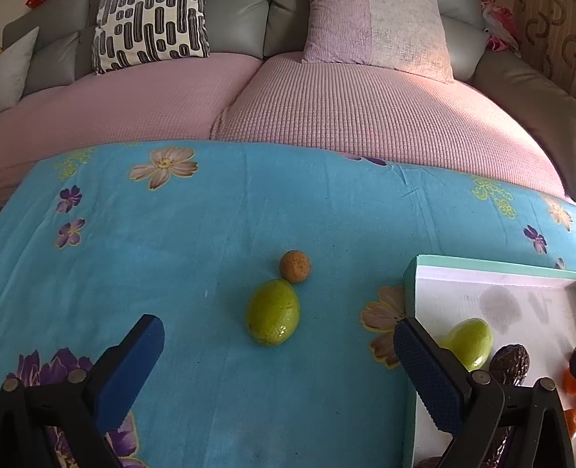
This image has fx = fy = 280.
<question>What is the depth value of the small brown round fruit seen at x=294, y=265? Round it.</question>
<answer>22cm.</answer>
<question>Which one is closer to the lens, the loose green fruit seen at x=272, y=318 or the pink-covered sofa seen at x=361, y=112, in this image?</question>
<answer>The loose green fruit.</answer>
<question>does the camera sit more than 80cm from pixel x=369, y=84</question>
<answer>No.</answer>
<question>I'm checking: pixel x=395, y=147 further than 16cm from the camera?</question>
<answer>Yes.</answer>
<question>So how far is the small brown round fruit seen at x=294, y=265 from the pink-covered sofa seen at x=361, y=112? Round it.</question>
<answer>32cm.</answer>
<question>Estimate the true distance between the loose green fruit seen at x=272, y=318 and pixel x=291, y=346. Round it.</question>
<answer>3cm.</answer>
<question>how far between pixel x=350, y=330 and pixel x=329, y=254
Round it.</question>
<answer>7cm.</answer>
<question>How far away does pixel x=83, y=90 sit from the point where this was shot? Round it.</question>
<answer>52cm.</answer>
